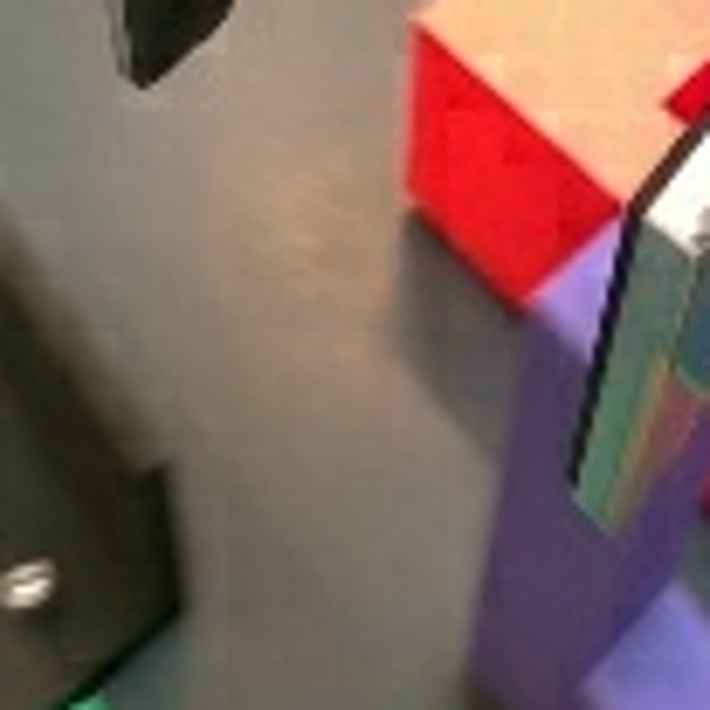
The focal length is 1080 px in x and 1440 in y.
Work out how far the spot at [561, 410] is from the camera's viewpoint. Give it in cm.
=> 19.7 centimeters
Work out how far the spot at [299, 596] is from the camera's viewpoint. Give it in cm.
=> 27.4 centimeters
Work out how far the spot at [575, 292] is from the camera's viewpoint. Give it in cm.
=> 19.3 centimeters
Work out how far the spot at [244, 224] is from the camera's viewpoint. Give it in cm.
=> 34.1 centimeters
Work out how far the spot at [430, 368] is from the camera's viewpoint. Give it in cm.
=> 31.4 centimeters
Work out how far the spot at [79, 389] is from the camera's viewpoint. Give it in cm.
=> 24.8 centimeters
